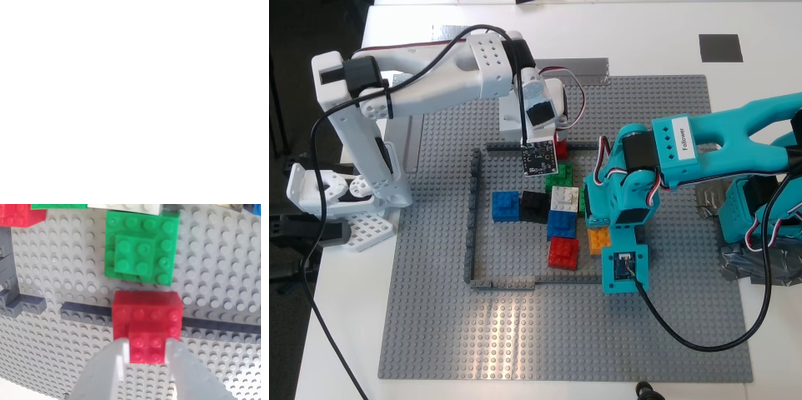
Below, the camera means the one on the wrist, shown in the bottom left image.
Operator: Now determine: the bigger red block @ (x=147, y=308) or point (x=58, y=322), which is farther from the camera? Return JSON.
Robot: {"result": "point (x=58, y=322)"}
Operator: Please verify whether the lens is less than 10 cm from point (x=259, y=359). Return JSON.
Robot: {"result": false}
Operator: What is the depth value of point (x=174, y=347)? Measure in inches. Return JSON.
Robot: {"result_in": 4.1}
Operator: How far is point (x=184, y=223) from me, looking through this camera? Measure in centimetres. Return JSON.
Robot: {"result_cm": 12.2}
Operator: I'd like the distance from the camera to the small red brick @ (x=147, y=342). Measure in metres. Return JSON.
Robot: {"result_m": 0.116}
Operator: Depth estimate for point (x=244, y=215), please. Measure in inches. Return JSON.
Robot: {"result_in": 4.4}
